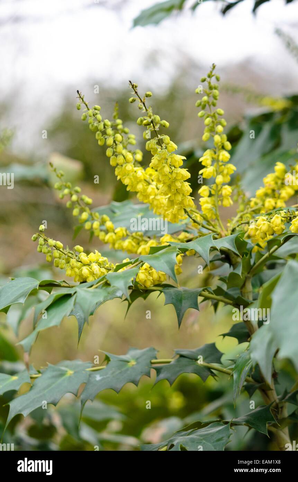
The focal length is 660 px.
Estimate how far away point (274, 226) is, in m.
0.51
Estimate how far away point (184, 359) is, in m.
0.60
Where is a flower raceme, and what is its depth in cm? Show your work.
Pixel: (214, 154)
Edges: (211, 67), (221, 227)
Size in pixels = √((221 − 211)² + (227 − 67)²) = 160 px
Actual size ≈ 13.7 cm
Distance = focal length × actual size / size in pixels = 660 × 13.7 / 160 = 56.5 cm
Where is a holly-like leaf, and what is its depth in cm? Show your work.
Pixel: (137, 213)
Edges: (95, 208), (183, 229)
Size in pixels = √((183 − 95)² + (229 − 208)²) = 90 px
Actual size ≈ 9.0 cm
Distance = focal length × actual size / size in pixels = 660 × 9.0 / 90 = 66.0 cm
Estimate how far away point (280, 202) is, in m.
0.59
